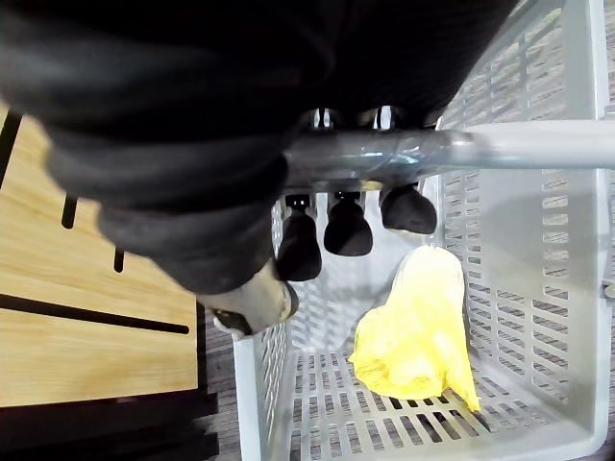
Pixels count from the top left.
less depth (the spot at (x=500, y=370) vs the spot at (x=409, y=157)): the spot at (x=409, y=157)
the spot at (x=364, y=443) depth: 8.7 inches
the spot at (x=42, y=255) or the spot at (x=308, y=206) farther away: the spot at (x=42, y=255)
